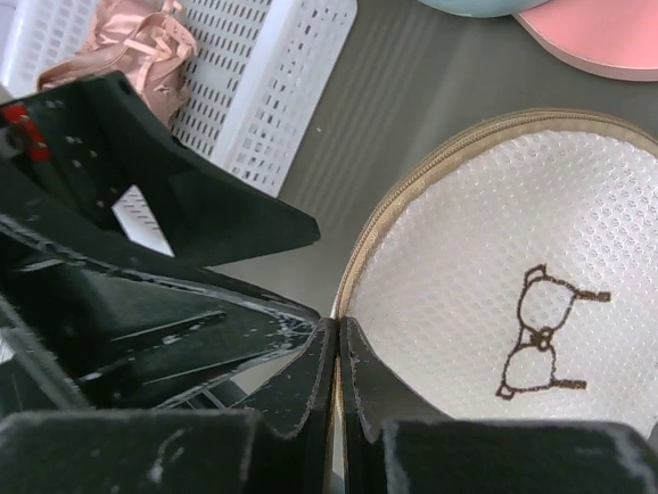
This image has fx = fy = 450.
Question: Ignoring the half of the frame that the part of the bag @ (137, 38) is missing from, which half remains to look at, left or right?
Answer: left

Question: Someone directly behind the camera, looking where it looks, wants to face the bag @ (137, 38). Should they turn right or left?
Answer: left

